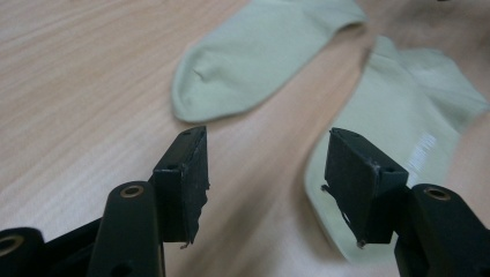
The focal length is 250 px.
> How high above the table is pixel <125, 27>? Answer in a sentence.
Pixel <125, 27> is 0.0 in above the table.
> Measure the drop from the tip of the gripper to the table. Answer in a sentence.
The tool tip's height over the table is 1.7 in.
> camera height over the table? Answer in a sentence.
The camera is 5.8 in above the table.
